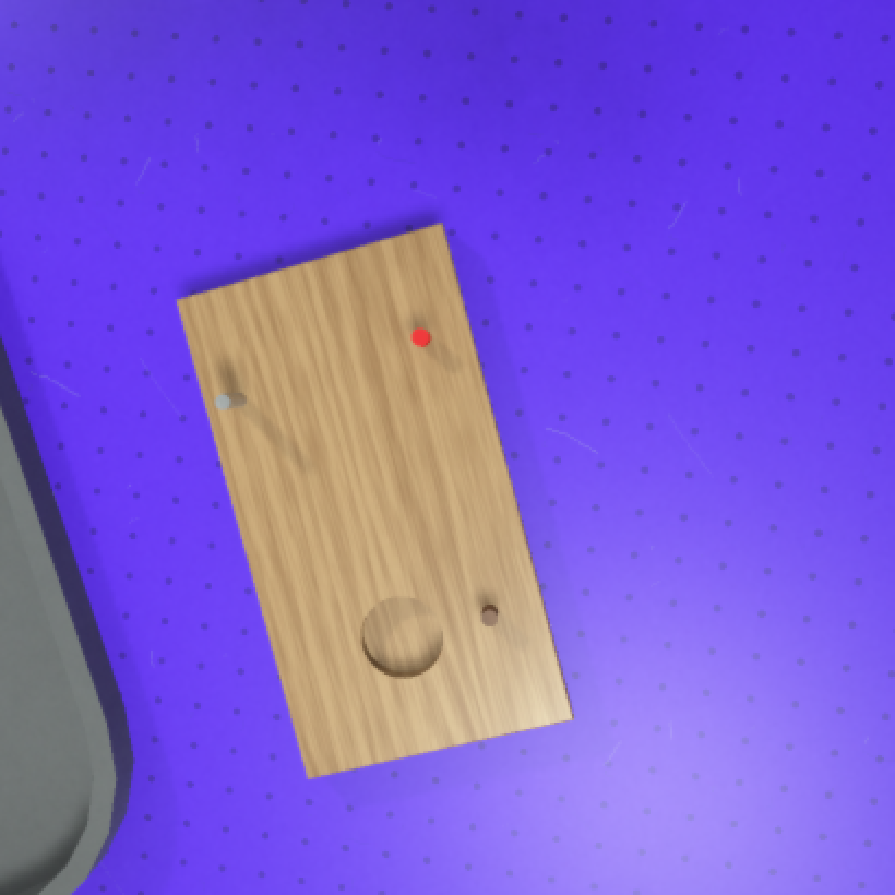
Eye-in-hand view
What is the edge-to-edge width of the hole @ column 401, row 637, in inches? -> 0.9
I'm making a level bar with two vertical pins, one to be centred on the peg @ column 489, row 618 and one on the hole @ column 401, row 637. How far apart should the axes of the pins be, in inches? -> 1.0
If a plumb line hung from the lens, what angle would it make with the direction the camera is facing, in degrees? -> 5
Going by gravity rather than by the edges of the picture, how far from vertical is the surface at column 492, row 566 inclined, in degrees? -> 90
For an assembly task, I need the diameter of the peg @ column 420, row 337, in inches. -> 0.2
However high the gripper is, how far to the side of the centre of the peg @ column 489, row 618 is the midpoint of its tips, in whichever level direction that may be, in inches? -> 1.2
